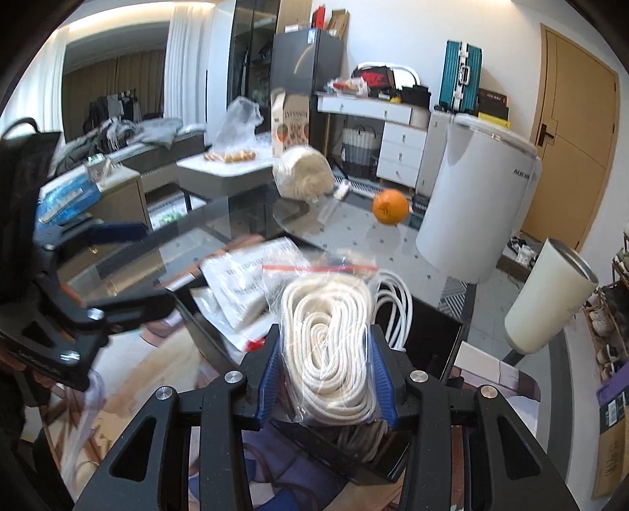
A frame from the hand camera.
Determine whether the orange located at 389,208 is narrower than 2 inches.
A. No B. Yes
A.
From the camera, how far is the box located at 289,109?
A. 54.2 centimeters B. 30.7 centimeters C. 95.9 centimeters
C.
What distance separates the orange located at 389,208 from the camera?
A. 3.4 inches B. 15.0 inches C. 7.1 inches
B.
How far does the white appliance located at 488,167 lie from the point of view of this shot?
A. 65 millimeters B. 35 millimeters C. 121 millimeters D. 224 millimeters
D.
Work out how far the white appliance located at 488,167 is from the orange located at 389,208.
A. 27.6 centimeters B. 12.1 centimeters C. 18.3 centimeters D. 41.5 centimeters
C.
